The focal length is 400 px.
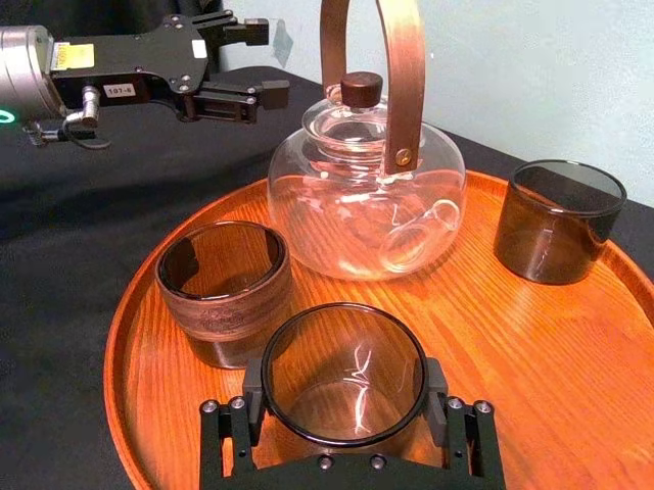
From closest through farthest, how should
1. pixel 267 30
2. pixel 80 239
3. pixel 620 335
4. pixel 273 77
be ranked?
pixel 620 335 < pixel 267 30 < pixel 80 239 < pixel 273 77

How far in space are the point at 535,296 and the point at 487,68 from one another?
277mm

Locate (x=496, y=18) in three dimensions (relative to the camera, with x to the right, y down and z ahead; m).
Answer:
(0.164, -0.229, 0.393)

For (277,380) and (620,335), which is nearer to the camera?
(277,380)

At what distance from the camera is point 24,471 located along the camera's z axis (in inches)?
7.73

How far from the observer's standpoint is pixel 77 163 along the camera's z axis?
481mm

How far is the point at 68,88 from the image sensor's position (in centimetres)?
26.4

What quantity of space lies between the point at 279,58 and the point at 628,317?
706 millimetres

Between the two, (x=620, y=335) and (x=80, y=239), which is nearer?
(x=620, y=335)

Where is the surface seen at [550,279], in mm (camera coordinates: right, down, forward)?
(146, 19, 265)

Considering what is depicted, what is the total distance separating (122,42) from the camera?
11.06 inches

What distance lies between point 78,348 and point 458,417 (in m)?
0.235

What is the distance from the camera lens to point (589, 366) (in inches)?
8.51

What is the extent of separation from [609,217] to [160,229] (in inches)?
13.27

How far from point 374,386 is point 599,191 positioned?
195 millimetres

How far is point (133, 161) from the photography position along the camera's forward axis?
1.548 feet

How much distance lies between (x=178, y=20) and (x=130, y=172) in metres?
0.203

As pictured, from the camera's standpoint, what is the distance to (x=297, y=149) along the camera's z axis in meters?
0.272

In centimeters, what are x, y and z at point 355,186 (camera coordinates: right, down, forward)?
(1.6, -3.9, 24.4)

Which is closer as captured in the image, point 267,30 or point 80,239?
point 267,30

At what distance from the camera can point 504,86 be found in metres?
0.413

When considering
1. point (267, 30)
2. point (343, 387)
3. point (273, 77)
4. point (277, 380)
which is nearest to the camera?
point (277, 380)

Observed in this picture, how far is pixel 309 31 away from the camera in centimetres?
64.7
